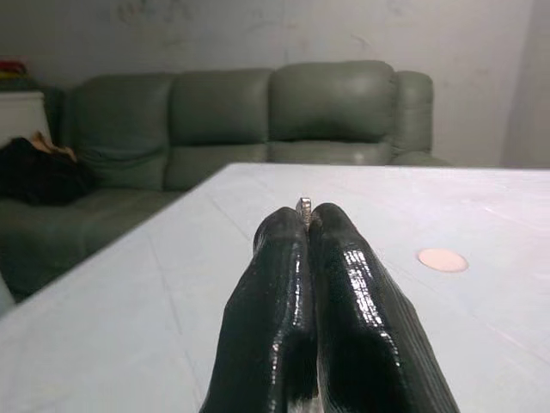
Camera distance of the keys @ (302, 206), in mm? Roughly 112 millimeters
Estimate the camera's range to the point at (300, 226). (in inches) Roughly 3.4 inches
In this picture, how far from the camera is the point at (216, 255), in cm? Roughly 39.7 centimeters
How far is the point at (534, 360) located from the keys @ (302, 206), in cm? Roughly 23.9 centimeters
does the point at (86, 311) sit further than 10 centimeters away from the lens Yes
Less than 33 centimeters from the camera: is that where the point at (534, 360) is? Yes
